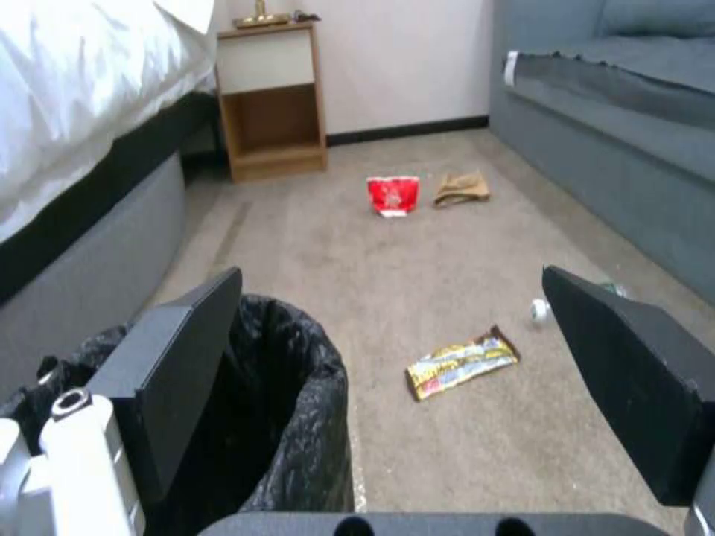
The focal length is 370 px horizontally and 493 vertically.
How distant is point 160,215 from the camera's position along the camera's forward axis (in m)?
0.993

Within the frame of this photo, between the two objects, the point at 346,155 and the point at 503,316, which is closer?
the point at 503,316

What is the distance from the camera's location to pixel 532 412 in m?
0.561

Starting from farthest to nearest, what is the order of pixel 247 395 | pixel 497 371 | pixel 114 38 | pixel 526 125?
1. pixel 526 125
2. pixel 114 38
3. pixel 497 371
4. pixel 247 395

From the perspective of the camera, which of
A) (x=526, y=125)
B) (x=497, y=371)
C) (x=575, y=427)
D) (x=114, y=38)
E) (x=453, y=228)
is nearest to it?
(x=575, y=427)

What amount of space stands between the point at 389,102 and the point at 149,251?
1.243 m

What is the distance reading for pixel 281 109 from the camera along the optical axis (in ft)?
5.607

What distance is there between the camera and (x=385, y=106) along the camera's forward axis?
5.841 ft

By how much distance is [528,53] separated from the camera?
1266mm

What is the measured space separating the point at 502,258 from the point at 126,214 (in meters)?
0.904

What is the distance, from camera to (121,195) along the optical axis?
0.852m

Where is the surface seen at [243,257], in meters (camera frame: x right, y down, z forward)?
(-0.331, -0.028, 1.028)

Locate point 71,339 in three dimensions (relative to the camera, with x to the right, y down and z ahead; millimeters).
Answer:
(-540, 97, 672)

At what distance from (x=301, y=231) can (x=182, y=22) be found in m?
0.597

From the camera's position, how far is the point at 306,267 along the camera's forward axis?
0.962 meters

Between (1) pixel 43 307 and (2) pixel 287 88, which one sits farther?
(2) pixel 287 88

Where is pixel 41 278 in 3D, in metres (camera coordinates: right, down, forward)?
(-0.544, 0.009, 0.613)

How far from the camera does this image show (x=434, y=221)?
1093mm

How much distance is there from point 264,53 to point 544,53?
98.2cm

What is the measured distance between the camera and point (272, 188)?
1436 millimetres

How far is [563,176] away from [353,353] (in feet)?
2.862

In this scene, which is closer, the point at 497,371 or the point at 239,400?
the point at 239,400

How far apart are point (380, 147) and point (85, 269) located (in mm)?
1304
